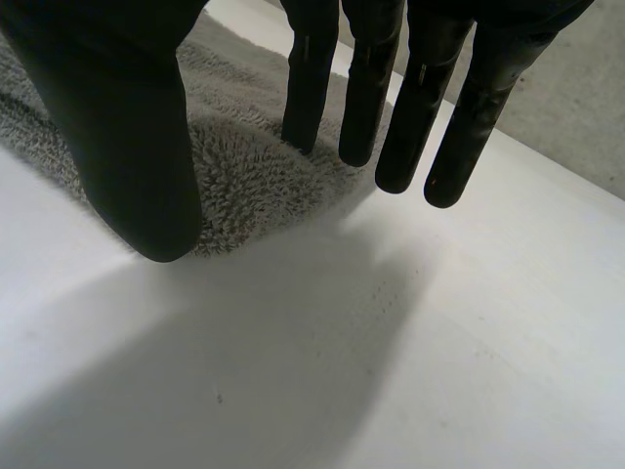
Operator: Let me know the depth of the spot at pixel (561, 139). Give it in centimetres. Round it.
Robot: 57
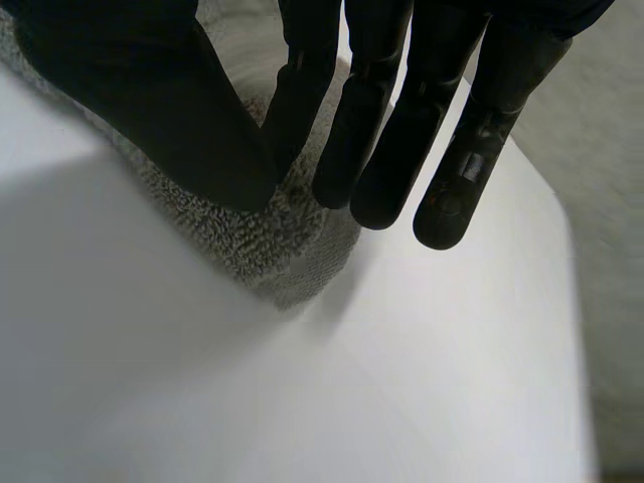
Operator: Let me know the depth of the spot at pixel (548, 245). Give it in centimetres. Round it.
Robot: 47
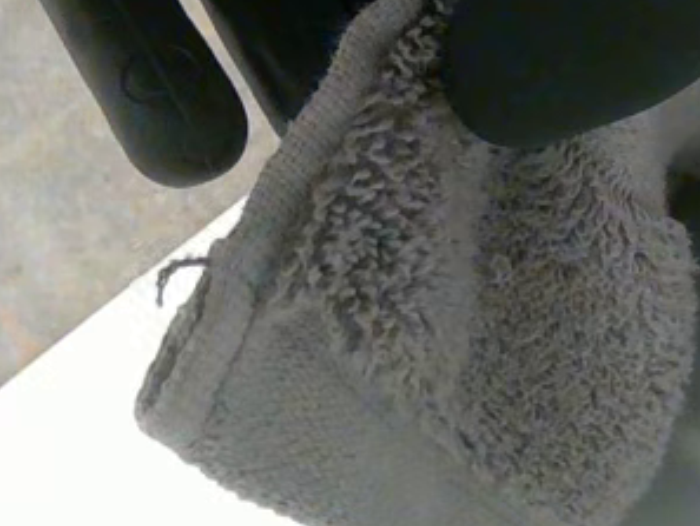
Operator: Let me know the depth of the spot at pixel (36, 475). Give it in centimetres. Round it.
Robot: 48
